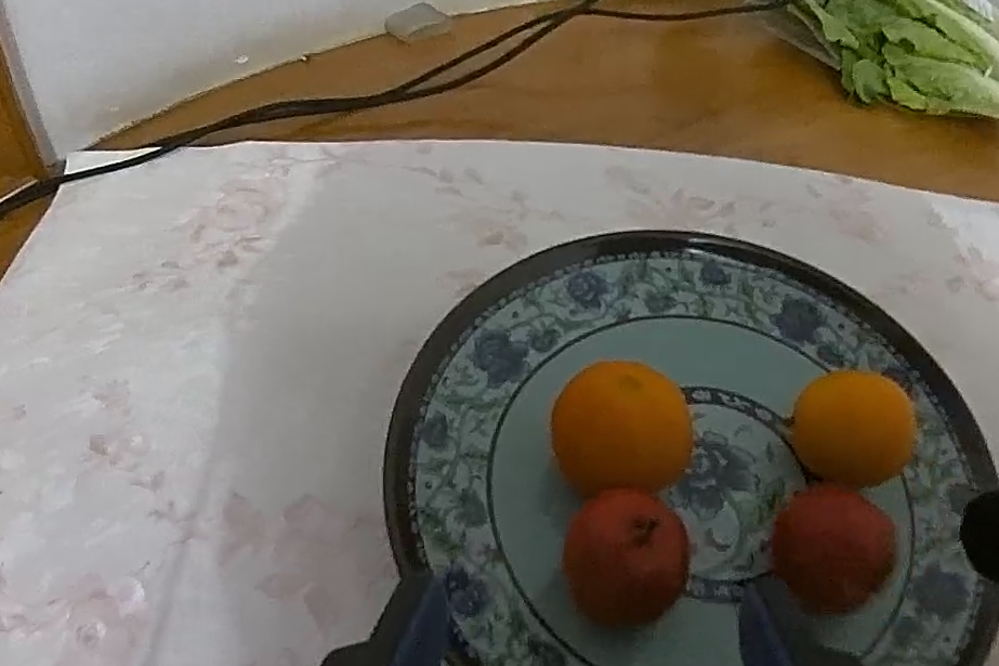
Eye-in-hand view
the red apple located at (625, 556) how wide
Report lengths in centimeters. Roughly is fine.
About 3 cm.
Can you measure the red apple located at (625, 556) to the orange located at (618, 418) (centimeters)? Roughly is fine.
About 3 cm.
